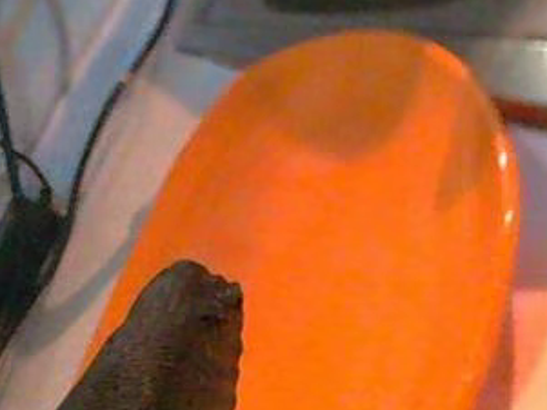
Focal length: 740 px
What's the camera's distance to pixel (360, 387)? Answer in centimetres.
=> 18.6
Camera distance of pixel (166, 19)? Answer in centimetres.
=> 54.6
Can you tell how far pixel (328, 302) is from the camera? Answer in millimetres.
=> 218
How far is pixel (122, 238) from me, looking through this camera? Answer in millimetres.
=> 414
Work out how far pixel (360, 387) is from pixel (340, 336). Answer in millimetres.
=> 22
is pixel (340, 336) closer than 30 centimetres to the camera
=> Yes.
